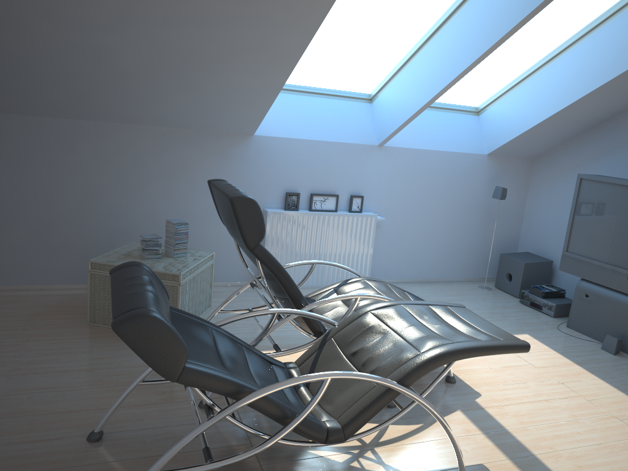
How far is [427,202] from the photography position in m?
6.02

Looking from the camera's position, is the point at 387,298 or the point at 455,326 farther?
the point at 387,298

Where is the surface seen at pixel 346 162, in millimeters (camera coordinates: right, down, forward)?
(329, -750, 5565)

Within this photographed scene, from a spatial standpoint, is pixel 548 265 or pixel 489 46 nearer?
pixel 489 46

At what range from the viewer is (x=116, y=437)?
2.81 metres

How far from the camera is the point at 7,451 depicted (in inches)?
103

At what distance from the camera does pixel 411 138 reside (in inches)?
230

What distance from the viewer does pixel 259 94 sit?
4434 millimetres

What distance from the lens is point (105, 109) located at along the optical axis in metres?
4.47

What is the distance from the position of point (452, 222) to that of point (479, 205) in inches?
15.3

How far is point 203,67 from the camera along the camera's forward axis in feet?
13.1

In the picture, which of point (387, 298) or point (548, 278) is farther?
point (548, 278)

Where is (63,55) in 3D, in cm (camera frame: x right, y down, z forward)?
(-171, -123, 370)

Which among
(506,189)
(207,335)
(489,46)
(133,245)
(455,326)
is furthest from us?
(506,189)

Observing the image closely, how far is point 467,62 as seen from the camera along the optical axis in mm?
4285

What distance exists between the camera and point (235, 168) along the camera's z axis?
5.18 meters

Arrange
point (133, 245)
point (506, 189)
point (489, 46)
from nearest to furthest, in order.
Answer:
point (489, 46) → point (133, 245) → point (506, 189)

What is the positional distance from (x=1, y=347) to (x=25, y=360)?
29 centimetres

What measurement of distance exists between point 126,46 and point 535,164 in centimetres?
475

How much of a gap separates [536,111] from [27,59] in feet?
14.9

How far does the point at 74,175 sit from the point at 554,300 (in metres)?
4.74

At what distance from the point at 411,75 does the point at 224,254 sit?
2466 millimetres

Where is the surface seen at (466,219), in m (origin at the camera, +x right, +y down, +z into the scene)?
(1.76, -0.18, 6.26)
